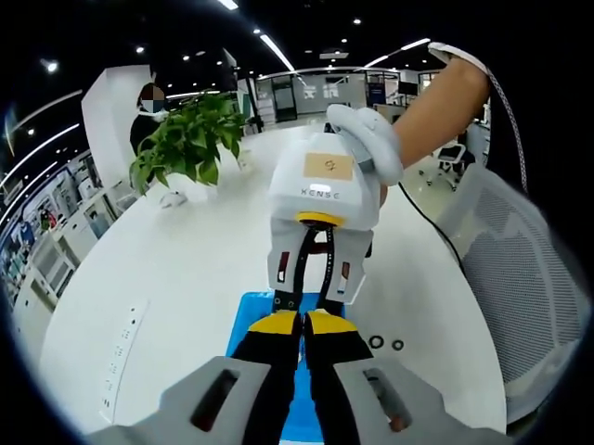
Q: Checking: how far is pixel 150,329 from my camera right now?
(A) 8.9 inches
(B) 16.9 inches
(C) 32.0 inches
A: A
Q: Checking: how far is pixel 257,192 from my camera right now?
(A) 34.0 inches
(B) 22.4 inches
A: B
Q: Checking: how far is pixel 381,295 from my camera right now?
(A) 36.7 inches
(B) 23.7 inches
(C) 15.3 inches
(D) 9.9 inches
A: D
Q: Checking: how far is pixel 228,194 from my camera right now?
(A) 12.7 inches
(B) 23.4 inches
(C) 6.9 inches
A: B
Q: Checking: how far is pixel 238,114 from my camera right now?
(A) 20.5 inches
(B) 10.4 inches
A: A
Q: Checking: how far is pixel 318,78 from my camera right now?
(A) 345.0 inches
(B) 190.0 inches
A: B
